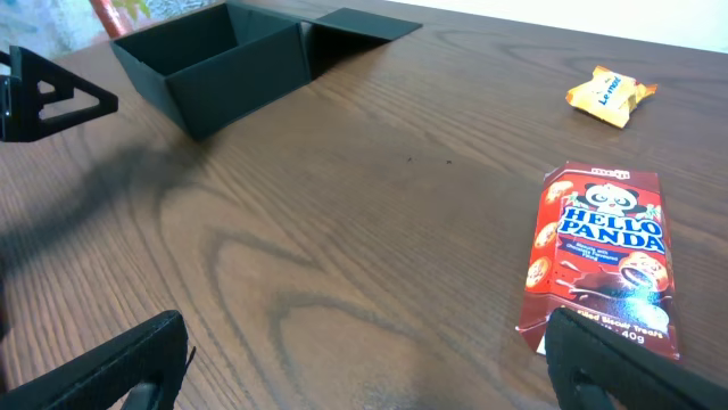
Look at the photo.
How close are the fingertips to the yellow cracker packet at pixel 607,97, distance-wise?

0.393 m

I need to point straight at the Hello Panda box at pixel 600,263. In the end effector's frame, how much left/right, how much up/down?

0.137 m right, 0.048 m down

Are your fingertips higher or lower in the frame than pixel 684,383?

higher

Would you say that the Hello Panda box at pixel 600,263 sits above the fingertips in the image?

yes

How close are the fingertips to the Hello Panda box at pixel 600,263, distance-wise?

0.180 m

